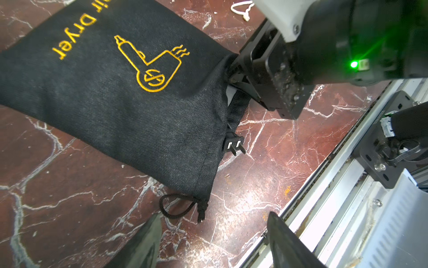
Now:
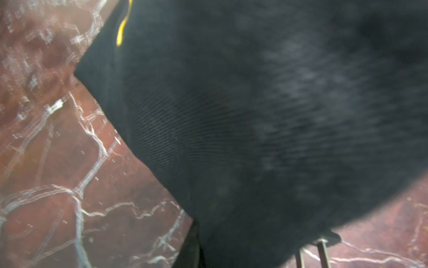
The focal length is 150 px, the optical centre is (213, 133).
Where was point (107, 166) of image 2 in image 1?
[62, 159]
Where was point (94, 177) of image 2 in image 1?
[44, 171]
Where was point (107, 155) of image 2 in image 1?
[62, 149]
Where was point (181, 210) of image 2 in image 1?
[141, 192]
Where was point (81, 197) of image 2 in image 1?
[21, 192]
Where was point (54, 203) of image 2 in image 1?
out of view
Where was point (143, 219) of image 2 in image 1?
[102, 204]
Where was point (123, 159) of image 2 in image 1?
[82, 153]
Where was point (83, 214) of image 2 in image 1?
[23, 209]
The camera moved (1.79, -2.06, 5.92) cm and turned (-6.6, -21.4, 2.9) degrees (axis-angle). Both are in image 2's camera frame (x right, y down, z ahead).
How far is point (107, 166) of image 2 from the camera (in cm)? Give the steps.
Match in image 1: (62, 159)
Lens distortion: small
Without the rotation = (62, 159) rotated by (6.6, 21.4, -2.9) degrees = (149, 142)
Parallax in x = 149 - 107 = 42 px
Pixels from centre = 149 - 213 = -64 px
Depth = (focal length · move right - pixels from centre · move ahead) / parallax = (150 · 1.79 - (-64) · 5.92) / 42 = (268.5 - (-378.88)) / 42 = 647.38 / 42 = 15.4 cm
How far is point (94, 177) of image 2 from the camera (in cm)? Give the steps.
Match in image 1: (44, 171)
Lens distortion: small
Without the rotation = (44, 171) rotated by (6.6, 21.4, -2.9) degrees = (139, 151)
Parallax in x = 139 - 94 = 45 px
Pixels from centre = 139 - 213 = -74 px
Depth = (focal length · move right - pixels from centre · move ahead) / parallax = (150 · 1.79 - (-74) · 5.92) / 45 = (268.5 - (-438.08)) / 45 = 706.58 / 45 = 15.7 cm
